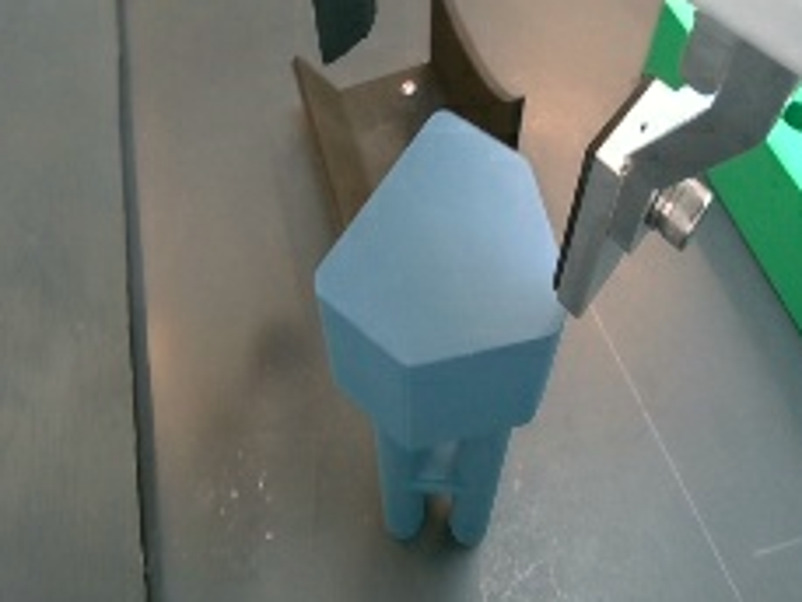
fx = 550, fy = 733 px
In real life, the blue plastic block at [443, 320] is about 14.7 centimeters long.
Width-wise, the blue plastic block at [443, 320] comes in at 6.2 centimeters.
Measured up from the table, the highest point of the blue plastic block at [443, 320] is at 15.0 centimeters.
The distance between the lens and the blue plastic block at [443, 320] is 13.6 centimeters.
